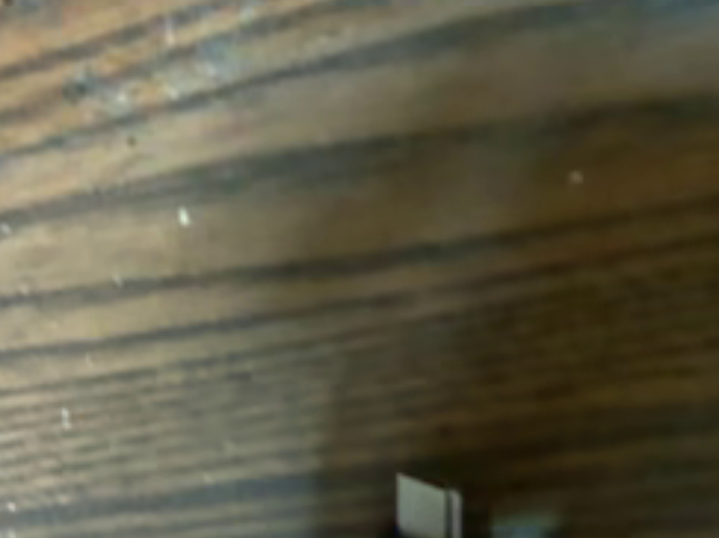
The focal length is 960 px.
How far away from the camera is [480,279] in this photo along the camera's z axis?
3.80 inches

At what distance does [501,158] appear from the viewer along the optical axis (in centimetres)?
9.3

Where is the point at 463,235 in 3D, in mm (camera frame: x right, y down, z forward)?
(11, -3, 96)

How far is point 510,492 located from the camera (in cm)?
10.0

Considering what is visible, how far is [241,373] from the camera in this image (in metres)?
0.106

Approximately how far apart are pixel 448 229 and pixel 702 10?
0.102 ft

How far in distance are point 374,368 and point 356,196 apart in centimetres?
1.8

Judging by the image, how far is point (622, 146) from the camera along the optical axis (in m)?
0.090

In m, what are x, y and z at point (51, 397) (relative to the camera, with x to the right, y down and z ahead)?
(-0.036, 0.015, 0.114)

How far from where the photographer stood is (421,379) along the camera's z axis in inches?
3.96

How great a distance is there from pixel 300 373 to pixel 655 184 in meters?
0.042

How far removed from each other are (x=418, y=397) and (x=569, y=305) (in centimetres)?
1.9

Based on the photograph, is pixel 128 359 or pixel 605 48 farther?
pixel 128 359

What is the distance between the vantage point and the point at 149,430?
111 mm

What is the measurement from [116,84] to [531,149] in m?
0.044

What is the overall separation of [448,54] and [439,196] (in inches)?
0.53

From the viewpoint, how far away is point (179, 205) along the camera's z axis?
0.105m

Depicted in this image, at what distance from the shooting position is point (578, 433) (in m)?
0.097

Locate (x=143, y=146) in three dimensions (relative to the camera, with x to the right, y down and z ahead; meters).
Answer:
(-0.022, -0.013, 0.104)
